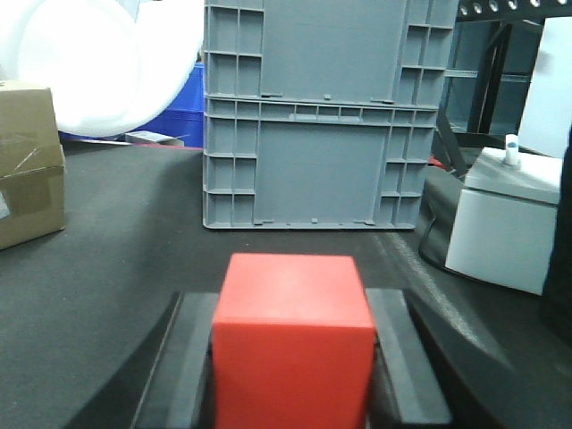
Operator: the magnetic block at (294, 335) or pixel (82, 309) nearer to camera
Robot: The magnetic block at (294, 335)
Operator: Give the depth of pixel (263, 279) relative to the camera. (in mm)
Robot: 106 mm
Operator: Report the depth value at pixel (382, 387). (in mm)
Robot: 85 mm
